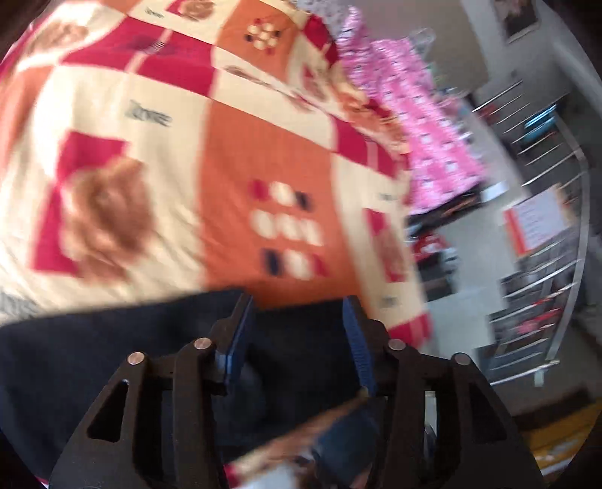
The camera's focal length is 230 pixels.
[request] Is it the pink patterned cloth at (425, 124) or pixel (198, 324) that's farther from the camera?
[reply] the pink patterned cloth at (425, 124)
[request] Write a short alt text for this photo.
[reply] A gripper reaches toward a dark cloth on a colorful patterned bedsheet, with a metal rack on the floor nearby.
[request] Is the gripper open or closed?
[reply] It is open.
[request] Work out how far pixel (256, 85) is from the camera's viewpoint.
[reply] 30.9cm
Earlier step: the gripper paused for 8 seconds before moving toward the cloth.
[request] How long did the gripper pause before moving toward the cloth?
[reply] The gripper paused for 8 seconds.
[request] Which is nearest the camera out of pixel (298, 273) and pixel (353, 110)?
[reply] pixel (298, 273)
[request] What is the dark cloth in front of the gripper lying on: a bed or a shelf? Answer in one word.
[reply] Bed
